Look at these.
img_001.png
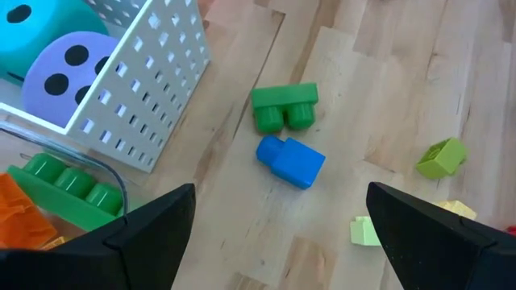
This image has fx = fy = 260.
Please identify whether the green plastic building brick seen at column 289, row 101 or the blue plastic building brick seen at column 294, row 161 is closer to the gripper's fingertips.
the blue plastic building brick
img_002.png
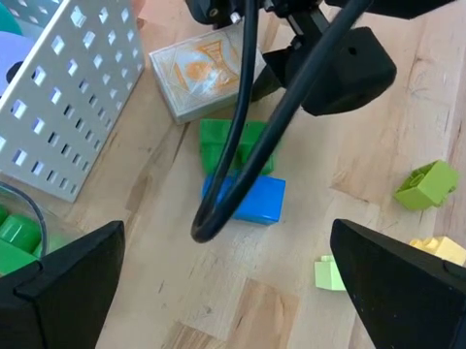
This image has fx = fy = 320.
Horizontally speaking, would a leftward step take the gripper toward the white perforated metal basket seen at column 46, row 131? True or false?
true
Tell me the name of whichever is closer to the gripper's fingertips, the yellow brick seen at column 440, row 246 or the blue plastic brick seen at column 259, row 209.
the blue plastic brick
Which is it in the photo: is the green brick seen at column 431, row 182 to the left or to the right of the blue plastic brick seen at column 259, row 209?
right
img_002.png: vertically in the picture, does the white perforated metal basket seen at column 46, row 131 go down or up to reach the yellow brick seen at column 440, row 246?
down
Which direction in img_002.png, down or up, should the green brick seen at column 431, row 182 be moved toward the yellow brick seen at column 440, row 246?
down
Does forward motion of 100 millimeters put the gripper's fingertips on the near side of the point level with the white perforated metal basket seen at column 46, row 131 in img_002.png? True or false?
false
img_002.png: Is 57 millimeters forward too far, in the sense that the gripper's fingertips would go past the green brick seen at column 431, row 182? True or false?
false
